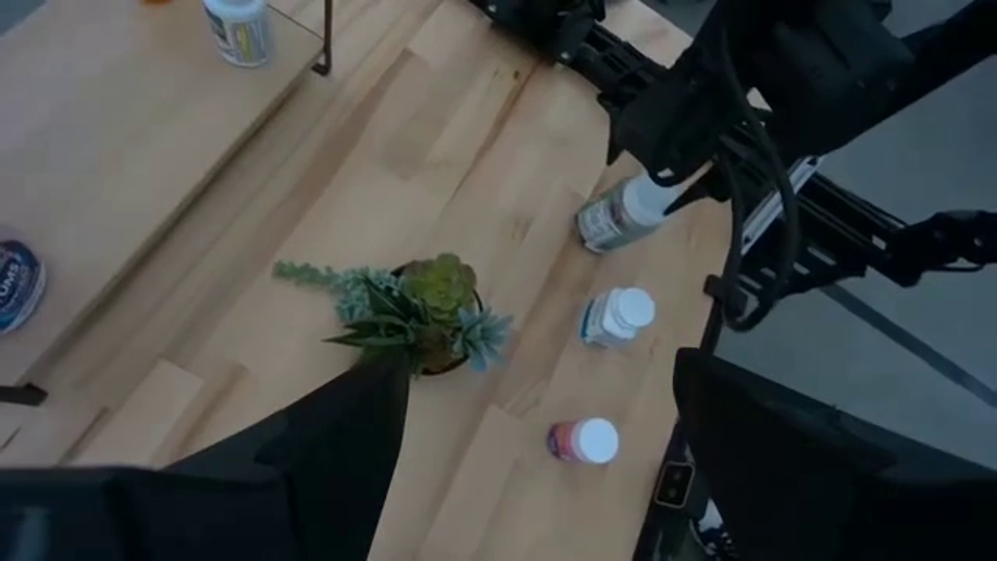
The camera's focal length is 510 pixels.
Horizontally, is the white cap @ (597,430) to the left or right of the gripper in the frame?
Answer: right
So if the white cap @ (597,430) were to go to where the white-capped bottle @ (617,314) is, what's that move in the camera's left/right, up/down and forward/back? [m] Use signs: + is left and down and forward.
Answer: -0.03, -0.10, 0.04
